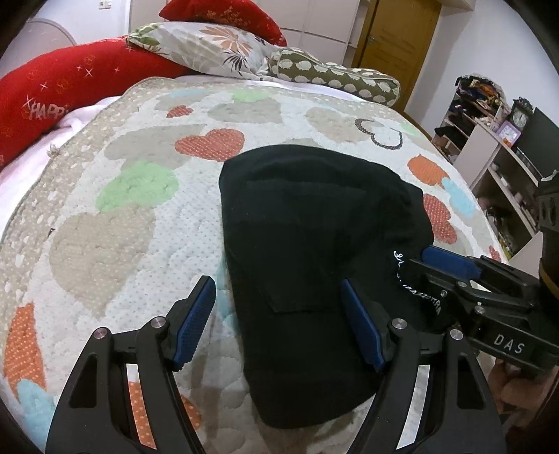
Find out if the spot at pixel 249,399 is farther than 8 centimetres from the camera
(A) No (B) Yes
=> B
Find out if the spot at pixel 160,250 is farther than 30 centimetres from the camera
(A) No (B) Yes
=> A
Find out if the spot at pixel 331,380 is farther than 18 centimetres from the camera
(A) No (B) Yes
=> A
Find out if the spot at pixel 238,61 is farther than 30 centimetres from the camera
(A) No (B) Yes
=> B
